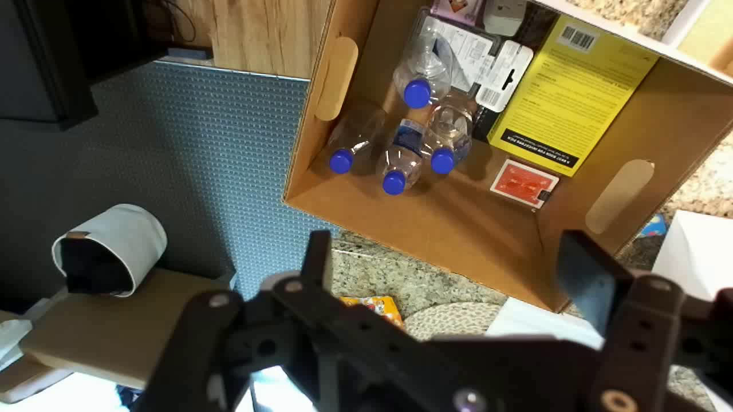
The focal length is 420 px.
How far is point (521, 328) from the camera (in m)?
0.739
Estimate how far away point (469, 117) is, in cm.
64.7
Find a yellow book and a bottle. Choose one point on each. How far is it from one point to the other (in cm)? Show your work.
Yellow book: at (588, 69), depth: about 57.1 cm
Bottle: at (401, 159), depth: about 60.6 cm
Offset in the image plane: about 27.8 cm
Depth offset = 60.6 - 57.1 = 3.5 cm
Total distance = sqrt(offset in the image plane^2 + depth offset^2) = sqrt(27.8^2 + 3.5^2) = 28.0 cm
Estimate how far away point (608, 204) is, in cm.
50.2
